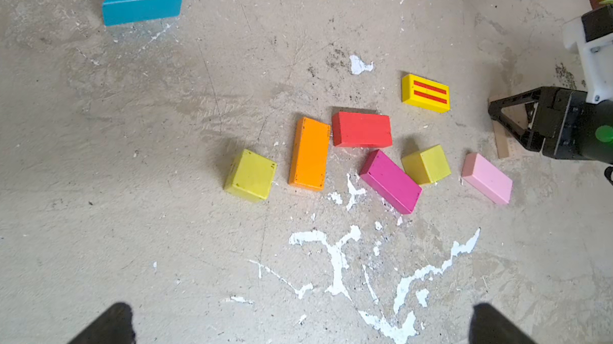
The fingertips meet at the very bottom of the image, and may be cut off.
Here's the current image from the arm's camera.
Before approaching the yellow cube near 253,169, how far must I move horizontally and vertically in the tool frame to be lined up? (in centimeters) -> Left 3.3 centimeters; down 5.4 centimeters
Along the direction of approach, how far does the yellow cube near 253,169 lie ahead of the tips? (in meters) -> 0.161 meters
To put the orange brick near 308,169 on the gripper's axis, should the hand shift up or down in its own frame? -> Down
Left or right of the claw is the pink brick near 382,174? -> Right
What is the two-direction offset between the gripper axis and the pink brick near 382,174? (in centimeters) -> Right 8.1 centimeters; down 9.4 centimeters
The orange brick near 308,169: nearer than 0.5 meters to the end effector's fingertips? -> Yep
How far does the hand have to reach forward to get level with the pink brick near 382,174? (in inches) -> 8.4 inches
